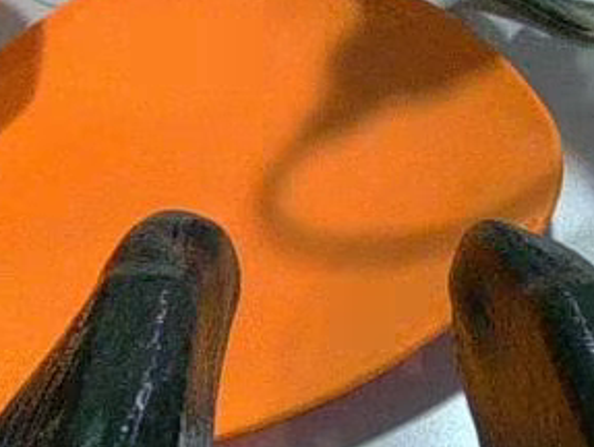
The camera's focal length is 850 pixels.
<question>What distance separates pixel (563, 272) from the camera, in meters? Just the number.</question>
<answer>0.080</answer>
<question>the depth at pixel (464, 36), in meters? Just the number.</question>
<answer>0.278</answer>
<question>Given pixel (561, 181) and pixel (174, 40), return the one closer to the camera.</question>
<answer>pixel (561, 181)</answer>
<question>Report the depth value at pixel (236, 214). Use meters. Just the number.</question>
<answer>0.259</answer>
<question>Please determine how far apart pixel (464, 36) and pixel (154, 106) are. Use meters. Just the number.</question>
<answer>0.112</answer>
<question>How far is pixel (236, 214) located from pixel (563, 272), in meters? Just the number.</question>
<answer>0.185</answer>
